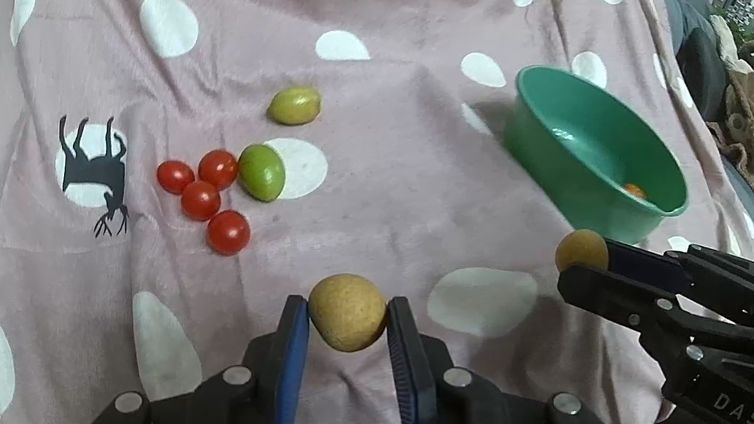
Input: Pushing the bowl at (x=596, y=151) rightward: does that bring it nearer the image centre?
Output: no
Input: Were the green fruit at (x=262, y=172) exchanged with an item placed at the very middle of the picture, in which direction, left or right, would the green fruit at (x=262, y=172) be carried?
Output: right
Input: If this picture were rotated 90 degrees counterclockwise, which of the yellow-green fruit at (x=294, y=103) or the tan round fruit at (x=347, y=312) would be further left?
Output: the yellow-green fruit
Input: If the green fruit at (x=262, y=172) were pushed sideways toward the image's middle, would it go right or left?
Output: right
Input: If the camera fired its flash, would the yellow-green fruit at (x=294, y=103) catch more of that light than the tan round fruit at (x=347, y=312)?
Output: no
